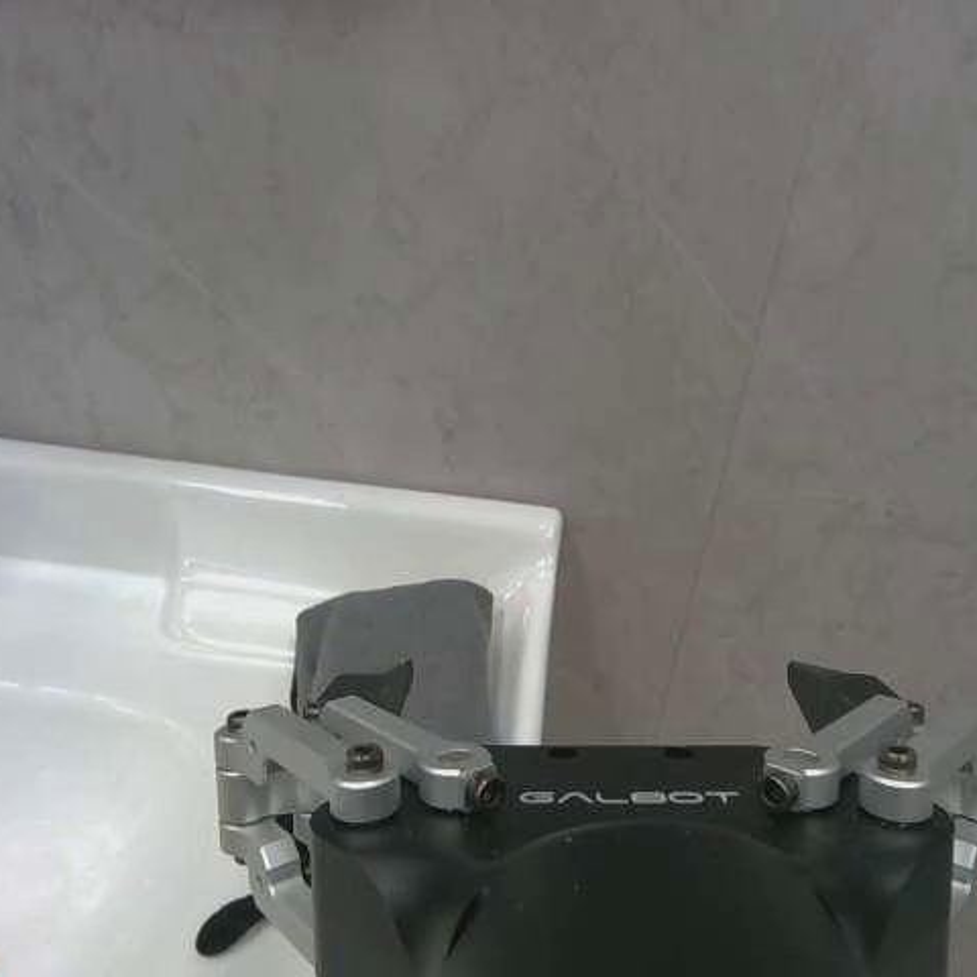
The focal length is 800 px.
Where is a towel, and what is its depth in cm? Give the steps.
Position in the image: (399, 642)
Edge pixels: (296, 661), (489, 661)
Span in the image = 489 - 296 = 193 px
True span: about 9.6 cm
Depth = focal length * true span / span in the image = 800 * 9.6 / 193 = 39.8 cm
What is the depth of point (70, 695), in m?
0.406
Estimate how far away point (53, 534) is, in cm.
46.6
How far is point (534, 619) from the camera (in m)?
0.430
